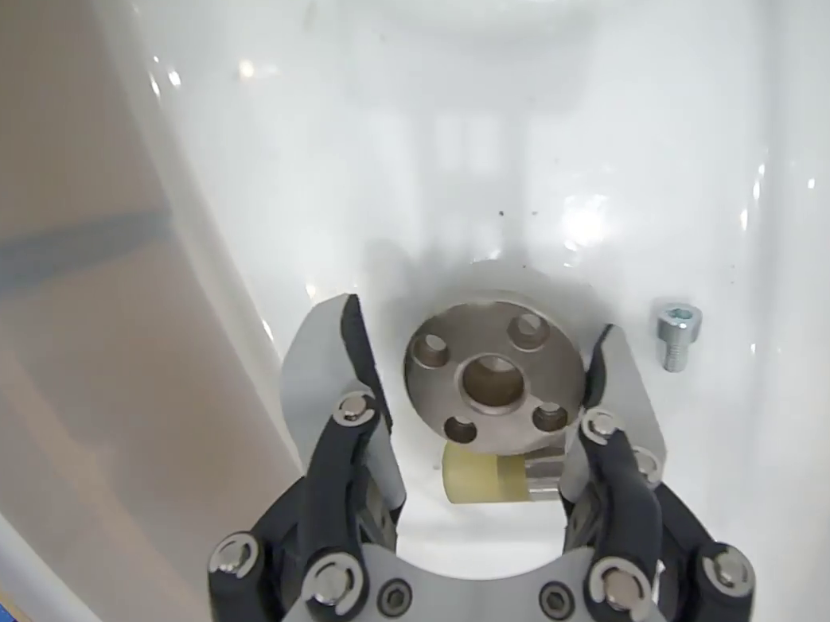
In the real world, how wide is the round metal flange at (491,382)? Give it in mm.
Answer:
~56 mm.
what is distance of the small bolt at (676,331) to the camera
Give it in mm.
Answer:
~114 mm.
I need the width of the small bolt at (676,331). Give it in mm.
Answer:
~11 mm.
